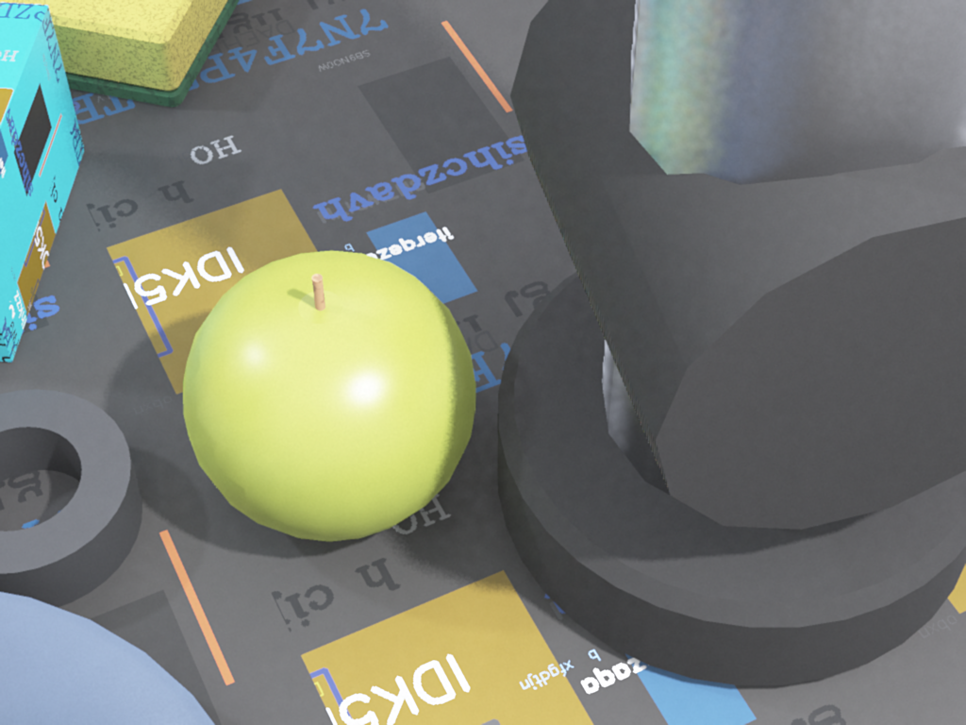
greater camera distance (the point at (x=75, y=647), the point at (x=499, y=268)) ... point at (x=499, y=268)
the point at (x=813, y=227) depth from viewpoint (millimeters) ... 305
nearest pick (the point at (x=547, y=56), the point at (x=169, y=16)) ... point at (x=547, y=56)
